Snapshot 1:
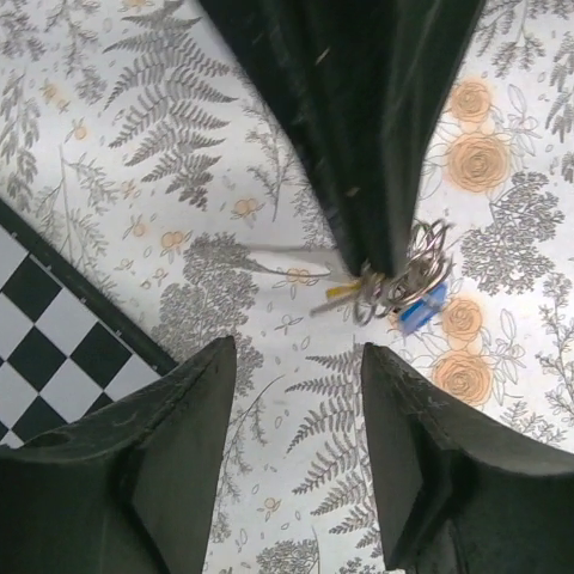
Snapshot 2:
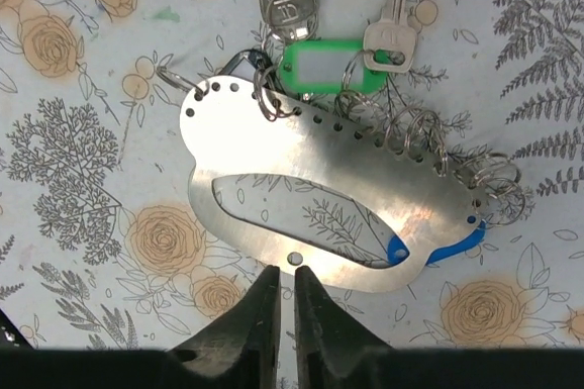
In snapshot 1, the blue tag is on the right.
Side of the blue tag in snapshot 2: right.
